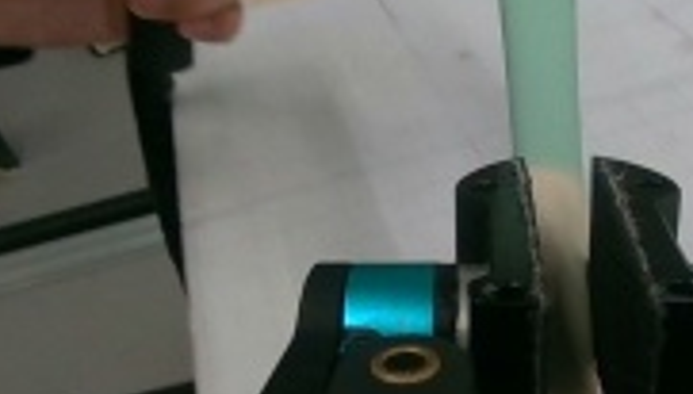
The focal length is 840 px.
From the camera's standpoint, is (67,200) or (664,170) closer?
(664,170)

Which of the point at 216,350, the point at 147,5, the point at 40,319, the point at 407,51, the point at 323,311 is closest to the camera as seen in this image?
the point at 323,311

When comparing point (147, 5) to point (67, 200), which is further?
point (67, 200)

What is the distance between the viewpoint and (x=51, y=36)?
36.7 centimetres

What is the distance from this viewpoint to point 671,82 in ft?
1.175

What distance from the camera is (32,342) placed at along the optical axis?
4.383 ft

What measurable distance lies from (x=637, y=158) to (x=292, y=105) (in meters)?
0.170

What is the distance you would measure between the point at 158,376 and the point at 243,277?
3.128 ft

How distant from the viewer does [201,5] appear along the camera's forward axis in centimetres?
33.5

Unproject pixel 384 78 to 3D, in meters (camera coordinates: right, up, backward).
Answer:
(0.020, 0.059, -0.415)

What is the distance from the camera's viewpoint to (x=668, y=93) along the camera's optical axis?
0.351m

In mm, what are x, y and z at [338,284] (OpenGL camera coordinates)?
(0, -9, -89)

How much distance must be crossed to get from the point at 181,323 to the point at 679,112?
1.050 meters

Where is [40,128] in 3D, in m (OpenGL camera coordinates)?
(-0.638, 0.146, -1.883)

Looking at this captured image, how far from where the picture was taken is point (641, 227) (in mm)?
83

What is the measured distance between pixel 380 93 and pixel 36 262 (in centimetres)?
122.2

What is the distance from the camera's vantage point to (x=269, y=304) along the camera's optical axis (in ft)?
0.986

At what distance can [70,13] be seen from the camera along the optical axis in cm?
36.0

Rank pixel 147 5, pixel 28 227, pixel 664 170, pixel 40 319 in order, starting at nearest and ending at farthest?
1. pixel 664 170
2. pixel 147 5
3. pixel 40 319
4. pixel 28 227

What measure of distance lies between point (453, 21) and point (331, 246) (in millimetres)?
185

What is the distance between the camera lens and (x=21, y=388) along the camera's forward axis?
4.134 ft

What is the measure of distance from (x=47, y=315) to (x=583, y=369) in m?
1.378
